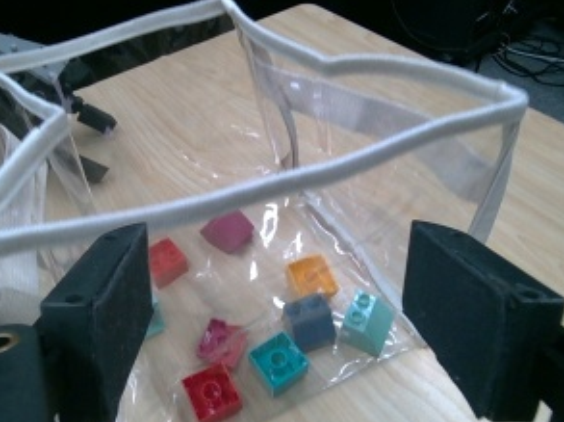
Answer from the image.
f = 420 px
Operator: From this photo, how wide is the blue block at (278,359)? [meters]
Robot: Roughly 0.033 meters
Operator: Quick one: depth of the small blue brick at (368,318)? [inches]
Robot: Roughly 11.8 inches
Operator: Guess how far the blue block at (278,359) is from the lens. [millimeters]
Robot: Roughly 298 millimeters
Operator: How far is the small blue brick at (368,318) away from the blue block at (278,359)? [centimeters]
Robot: Roughly 7.1 centimeters
